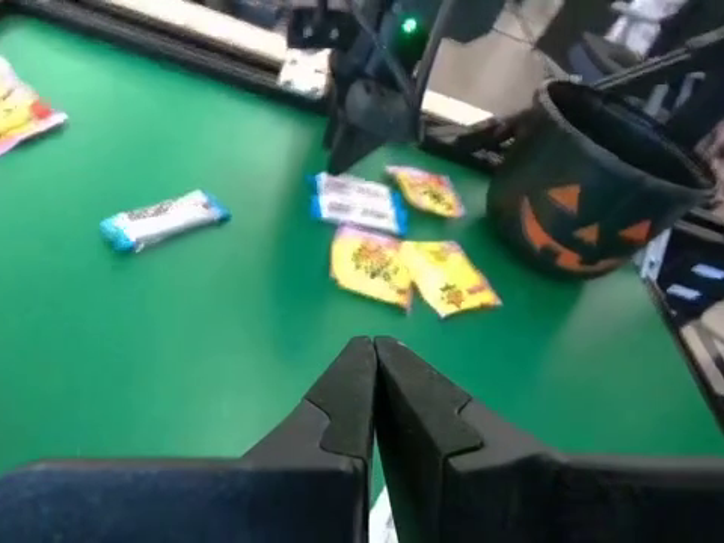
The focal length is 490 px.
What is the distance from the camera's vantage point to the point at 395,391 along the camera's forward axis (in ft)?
0.265

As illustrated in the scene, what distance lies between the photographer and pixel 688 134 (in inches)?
21.88

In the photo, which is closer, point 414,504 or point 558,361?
point 414,504

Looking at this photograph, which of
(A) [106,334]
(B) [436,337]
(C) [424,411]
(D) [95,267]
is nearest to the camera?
(C) [424,411]

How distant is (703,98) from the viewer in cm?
53.3

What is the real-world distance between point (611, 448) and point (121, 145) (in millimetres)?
455

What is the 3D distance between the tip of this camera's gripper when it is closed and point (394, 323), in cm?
26.5

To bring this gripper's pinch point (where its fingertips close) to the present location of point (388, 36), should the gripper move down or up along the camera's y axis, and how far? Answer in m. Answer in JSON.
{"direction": "up", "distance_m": 0.190}

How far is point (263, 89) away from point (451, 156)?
229mm

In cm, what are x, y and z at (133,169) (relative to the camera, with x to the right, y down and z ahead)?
(-18.6, -8.3, 38.6)

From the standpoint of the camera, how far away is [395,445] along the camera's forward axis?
8.3 centimetres

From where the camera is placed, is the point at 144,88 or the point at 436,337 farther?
the point at 144,88

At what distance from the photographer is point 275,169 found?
0.454 metres

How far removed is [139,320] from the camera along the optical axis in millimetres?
297

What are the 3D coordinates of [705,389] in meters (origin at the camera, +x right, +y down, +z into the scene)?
(0.310, 0.107, 0.457)

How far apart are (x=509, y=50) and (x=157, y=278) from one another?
159.56 inches

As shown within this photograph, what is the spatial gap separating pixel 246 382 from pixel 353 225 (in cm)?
18.4

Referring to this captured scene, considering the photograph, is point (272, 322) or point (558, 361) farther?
point (558, 361)

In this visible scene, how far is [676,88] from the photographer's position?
1.748ft

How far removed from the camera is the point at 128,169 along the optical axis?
38.4cm

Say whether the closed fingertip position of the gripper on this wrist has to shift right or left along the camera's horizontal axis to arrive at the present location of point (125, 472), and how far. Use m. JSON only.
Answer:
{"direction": "left", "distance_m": 0.020}

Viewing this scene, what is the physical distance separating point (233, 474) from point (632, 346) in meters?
0.504

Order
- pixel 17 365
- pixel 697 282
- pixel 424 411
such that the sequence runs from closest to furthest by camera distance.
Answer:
pixel 424 411, pixel 17 365, pixel 697 282

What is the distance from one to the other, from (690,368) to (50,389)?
1.718 ft

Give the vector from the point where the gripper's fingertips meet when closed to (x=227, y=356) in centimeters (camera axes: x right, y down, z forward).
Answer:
(-8.8, 3.4, 19.3)

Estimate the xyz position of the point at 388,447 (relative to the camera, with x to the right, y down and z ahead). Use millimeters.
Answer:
(5, 31, 87)

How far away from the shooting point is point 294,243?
395 mm
